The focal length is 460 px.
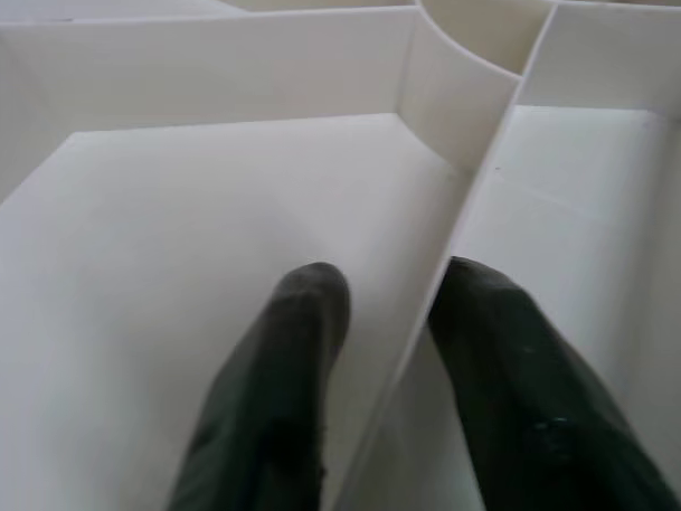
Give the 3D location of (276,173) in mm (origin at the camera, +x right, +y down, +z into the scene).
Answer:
(-20, -25, 143)

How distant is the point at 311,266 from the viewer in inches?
3.77

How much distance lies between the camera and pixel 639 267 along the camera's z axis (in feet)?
0.378

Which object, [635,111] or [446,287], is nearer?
[446,287]

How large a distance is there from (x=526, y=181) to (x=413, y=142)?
0.036 m

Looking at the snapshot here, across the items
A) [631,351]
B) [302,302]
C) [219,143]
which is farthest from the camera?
[219,143]

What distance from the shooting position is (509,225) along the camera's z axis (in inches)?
4.86

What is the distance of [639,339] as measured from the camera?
0.356ft

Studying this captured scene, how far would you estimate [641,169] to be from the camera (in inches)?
5.47

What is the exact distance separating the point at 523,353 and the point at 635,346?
0.066 meters

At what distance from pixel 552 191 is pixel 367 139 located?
0.196ft

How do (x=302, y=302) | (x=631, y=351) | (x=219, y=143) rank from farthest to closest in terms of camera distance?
(x=219, y=143) → (x=631, y=351) → (x=302, y=302)

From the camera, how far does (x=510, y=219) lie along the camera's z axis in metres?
0.125

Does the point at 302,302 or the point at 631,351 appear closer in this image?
the point at 302,302

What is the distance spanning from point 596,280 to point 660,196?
3.8 centimetres

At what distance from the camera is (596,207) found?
131 mm

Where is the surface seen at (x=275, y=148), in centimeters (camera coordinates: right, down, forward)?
(-2.1, -3.4, 14.5)

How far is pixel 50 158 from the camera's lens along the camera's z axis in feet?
0.490

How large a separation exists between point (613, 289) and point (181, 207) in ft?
0.394

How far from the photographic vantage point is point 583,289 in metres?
0.114

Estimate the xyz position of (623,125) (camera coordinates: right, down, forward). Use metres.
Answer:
(0.095, -0.043, 0.151)

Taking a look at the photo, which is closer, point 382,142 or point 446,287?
point 446,287

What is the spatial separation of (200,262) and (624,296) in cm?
11.4
